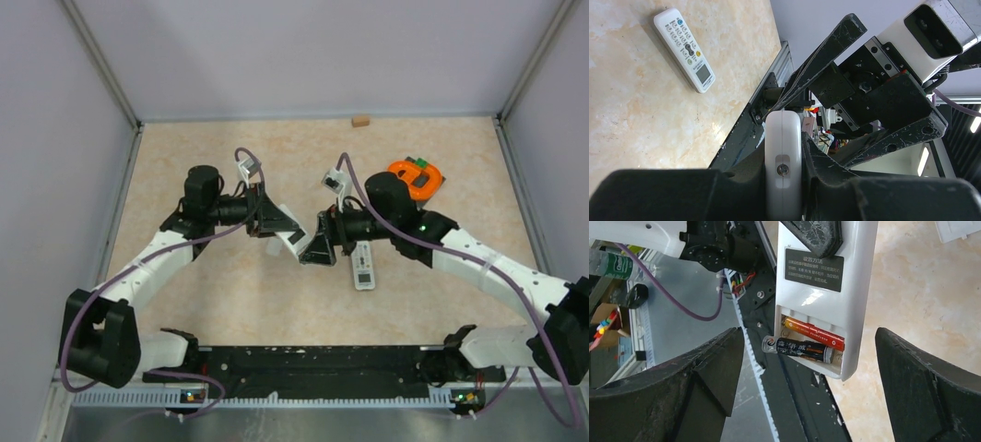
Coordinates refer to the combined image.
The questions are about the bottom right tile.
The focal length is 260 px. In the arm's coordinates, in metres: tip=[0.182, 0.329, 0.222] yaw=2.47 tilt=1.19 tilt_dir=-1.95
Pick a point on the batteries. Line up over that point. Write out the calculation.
Batteries: at (801, 348)
Where the gripper would land: (807, 333)
Error right in the picture: about -0.004 m
Error up in the picture: about -0.008 m
Picture right, in the arm's axes = (cos(yaw), sin(yaw)) = (cos(2.47), sin(2.47)) = (-0.783, 0.622)
Picture up, in the arm's axes = (-sin(yaw), cos(yaw)) = (-0.622, -0.783)
Move = error right * picture right + error up * picture up = -0.004 * (-0.783, 0.622) + (-0.008) * (-0.622, -0.783) = (0.008, 0.004) m
Target = tip + move = (0.182, 0.329) + (0.008, 0.004) = (0.190, 0.333) m
Length of the move = sqrt(0.008^2 + 0.004^2) = 0.009 m
Lined up before the move (within 0.02 m)? 0.009 < 0.02, so yes
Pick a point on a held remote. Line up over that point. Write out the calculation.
Held remote: at (861, 240)
Where the gripper would land: (807, 333)
Error right in the picture: about 0.044 m
Error up in the picture: about 0.036 m
Picture right, in the arm's axes = (cos(yaw), sin(yaw)) = (cos(2.47), sin(2.47)) = (-0.783, 0.622)
Picture up, in the arm's axes = (-sin(yaw), cos(yaw)) = (-0.622, -0.783)
Move = error right * picture right + error up * picture up = 0.044 * (-0.783, 0.622) + 0.036 * (-0.622, -0.783) = (-0.057, -0.001) m
Target = tip + move = (0.182, 0.329) + (-0.057, -0.001) = (0.125, 0.328) m
Length of the move = sqrt((-0.057)^2 + (-0.001)^2) = 0.057 m
Lined up before the move (within 0.02 m)? 0.057 >= 0.02, so no
